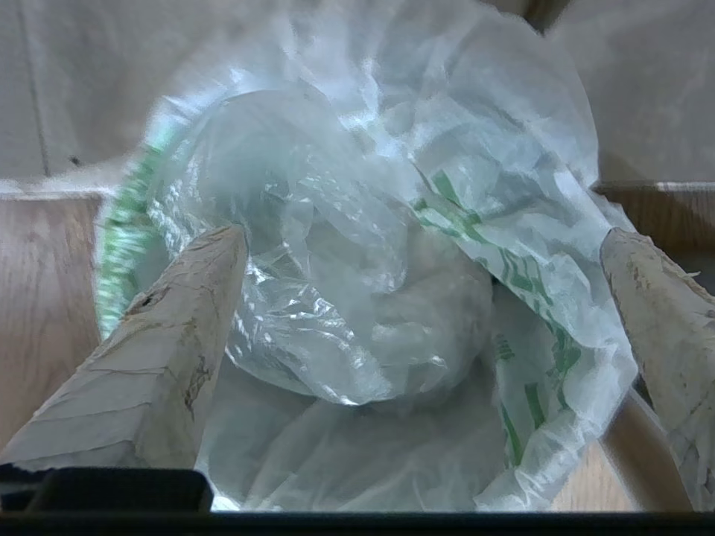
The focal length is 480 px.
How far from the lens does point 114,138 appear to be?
52.0cm

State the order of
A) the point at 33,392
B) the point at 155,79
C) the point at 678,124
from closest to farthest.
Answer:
the point at 678,124 → the point at 155,79 → the point at 33,392

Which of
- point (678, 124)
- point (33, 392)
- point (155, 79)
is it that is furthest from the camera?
point (33, 392)

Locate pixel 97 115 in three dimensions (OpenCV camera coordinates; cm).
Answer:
(-27.1, -16.0, 51.7)

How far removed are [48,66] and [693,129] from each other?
0.633 m

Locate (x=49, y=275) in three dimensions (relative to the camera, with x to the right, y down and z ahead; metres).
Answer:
(-0.352, 0.008, 0.570)

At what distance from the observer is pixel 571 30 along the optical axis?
1.346 ft

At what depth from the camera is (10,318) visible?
1.949 ft

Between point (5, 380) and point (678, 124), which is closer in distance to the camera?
point (678, 124)

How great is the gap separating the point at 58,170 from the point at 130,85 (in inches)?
5.03

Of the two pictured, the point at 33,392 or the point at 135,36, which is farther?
the point at 33,392

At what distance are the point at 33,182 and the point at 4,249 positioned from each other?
91 millimetres

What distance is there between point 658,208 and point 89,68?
0.578 meters

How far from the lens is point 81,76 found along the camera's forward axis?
0.512 m

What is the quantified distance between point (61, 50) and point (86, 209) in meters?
0.163

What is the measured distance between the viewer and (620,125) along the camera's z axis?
1.362 ft

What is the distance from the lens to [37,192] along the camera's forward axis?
0.551 metres

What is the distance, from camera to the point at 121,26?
493mm

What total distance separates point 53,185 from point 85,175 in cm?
4.2

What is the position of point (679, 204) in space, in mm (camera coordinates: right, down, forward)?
(294, -58, 419)

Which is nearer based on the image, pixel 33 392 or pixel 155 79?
pixel 155 79

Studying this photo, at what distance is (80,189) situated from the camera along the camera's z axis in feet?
1.771

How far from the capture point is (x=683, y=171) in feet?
1.352
